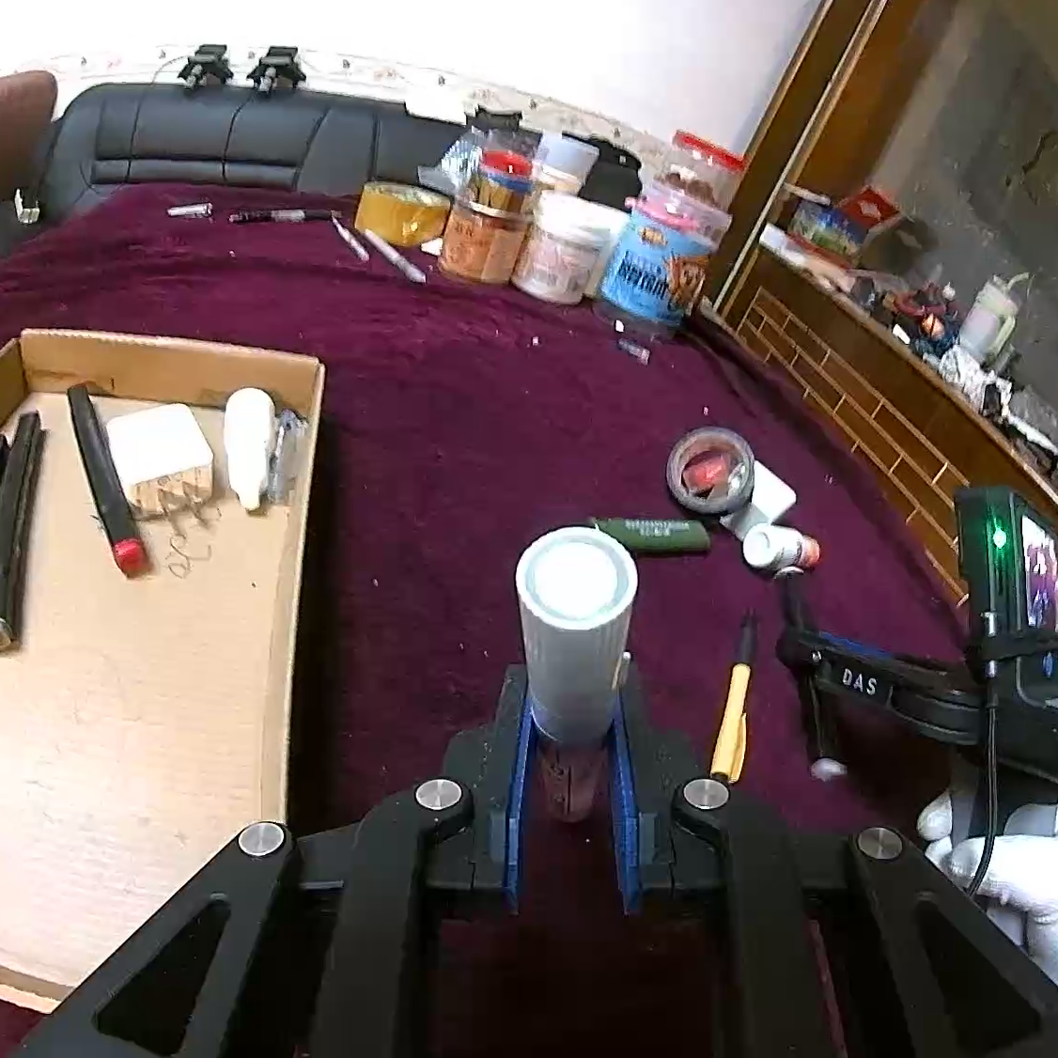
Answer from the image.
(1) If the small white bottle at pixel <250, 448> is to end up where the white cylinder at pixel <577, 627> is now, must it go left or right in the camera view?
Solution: right
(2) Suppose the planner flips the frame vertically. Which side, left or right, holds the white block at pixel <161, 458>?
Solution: left
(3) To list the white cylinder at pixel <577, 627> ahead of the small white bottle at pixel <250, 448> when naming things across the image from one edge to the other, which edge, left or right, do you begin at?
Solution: right
